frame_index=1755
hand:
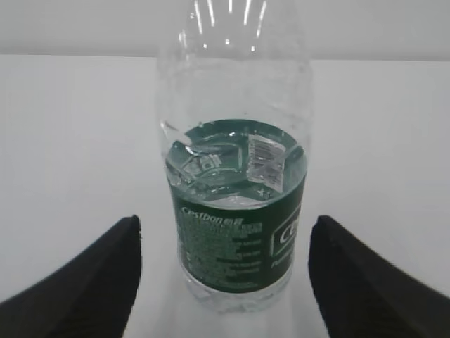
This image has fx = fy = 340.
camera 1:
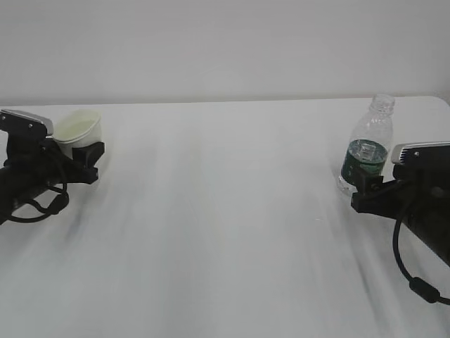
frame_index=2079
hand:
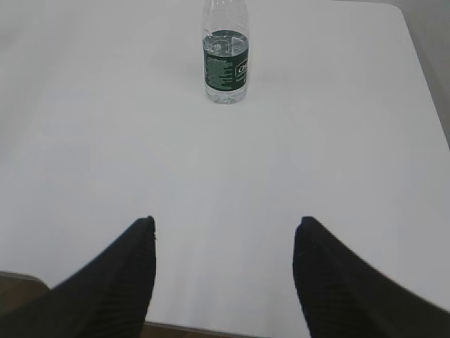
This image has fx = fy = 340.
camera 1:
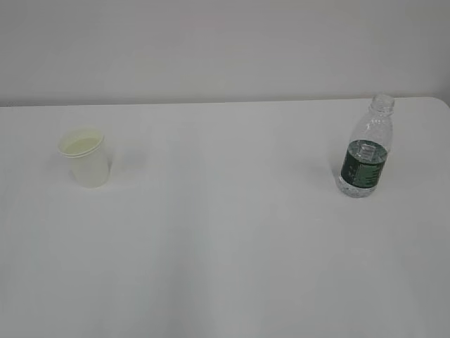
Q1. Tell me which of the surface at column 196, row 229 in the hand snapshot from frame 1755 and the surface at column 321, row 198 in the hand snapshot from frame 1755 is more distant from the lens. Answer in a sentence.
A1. Of the pair the surface at column 196, row 229 in the hand snapshot from frame 1755 and the surface at column 321, row 198 in the hand snapshot from frame 1755, the one farther out is the surface at column 321, row 198 in the hand snapshot from frame 1755.

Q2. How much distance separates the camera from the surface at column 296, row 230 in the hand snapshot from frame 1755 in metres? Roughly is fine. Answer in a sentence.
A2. In camera coordinates, the surface at column 296, row 230 in the hand snapshot from frame 1755 has a depth of 0.15 m.

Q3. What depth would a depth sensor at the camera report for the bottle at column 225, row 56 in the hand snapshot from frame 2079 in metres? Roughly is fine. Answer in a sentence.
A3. Looking through the camera, the bottle at column 225, row 56 in the hand snapshot from frame 2079 is about 0.42 m away.

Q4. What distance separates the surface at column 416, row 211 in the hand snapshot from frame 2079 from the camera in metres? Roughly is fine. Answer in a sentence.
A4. The surface at column 416, row 211 in the hand snapshot from frame 2079 is at a depth of 0.38 m.

